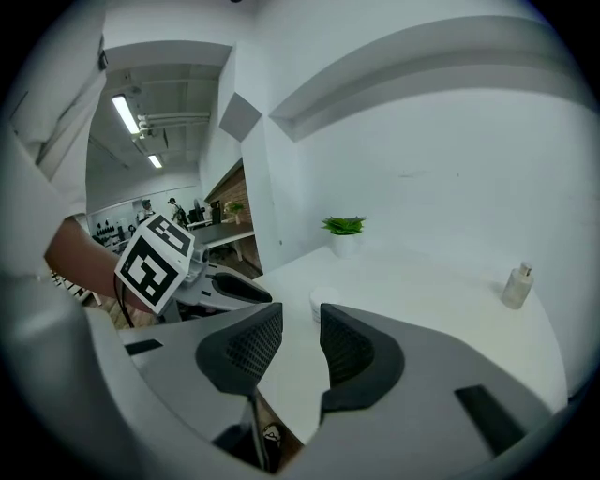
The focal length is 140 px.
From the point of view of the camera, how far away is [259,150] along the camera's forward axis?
2.434 feet

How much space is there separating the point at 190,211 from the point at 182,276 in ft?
19.47

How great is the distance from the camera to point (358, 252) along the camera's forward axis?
538 mm

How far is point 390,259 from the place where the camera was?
0.45 metres

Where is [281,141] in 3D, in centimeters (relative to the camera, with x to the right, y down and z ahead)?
(-11.3, -54.7, 71.9)

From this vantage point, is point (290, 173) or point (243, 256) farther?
point (243, 256)

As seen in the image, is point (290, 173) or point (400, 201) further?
point (290, 173)

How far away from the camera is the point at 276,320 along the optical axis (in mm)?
94

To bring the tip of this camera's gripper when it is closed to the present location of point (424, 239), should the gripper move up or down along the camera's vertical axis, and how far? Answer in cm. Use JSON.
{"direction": "up", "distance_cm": 4.2}

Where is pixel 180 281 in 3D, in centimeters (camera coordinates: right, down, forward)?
(-11.4, 4.3, 10.6)

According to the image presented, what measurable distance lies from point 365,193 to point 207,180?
3.73 metres

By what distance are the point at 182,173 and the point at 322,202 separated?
5.92m

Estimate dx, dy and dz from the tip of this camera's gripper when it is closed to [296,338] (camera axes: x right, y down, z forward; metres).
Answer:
(-0.002, 0.142, 0.129)

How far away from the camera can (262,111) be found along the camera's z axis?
61.6 cm

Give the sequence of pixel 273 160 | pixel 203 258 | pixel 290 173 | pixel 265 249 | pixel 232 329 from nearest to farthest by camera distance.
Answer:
pixel 232 329
pixel 203 258
pixel 273 160
pixel 290 173
pixel 265 249

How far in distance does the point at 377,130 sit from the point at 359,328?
2.076 ft

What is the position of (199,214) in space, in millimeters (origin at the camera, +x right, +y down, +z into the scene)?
(-3475, -758, 4191)

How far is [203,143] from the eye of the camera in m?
2.71

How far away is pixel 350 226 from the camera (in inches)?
18.83

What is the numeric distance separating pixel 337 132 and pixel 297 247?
0.68 meters

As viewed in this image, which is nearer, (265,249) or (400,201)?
(400,201)

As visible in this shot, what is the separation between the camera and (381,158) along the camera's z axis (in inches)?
17.99

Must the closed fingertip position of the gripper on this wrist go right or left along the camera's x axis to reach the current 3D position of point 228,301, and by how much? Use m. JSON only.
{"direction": "left", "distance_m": 0.080}

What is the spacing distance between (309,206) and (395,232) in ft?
1.57

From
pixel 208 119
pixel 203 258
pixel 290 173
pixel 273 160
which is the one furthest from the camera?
pixel 208 119

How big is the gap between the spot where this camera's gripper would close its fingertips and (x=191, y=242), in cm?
15.2

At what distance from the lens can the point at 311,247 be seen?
35.43 inches
